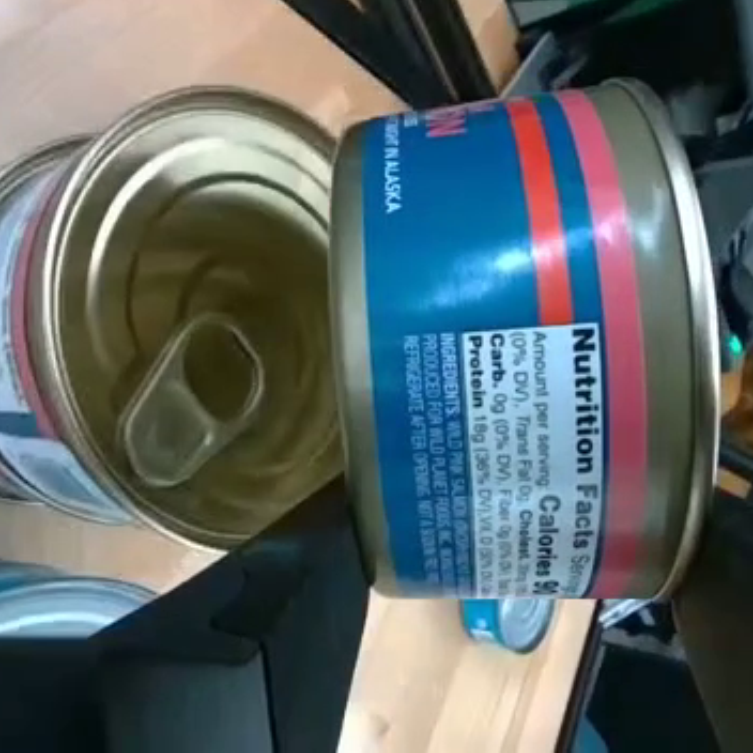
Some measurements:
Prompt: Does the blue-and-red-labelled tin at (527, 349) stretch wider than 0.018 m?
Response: yes

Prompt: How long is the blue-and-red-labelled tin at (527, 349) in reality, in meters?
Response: about 0.067 m

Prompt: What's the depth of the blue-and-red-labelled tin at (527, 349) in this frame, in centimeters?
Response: about 7.9 cm

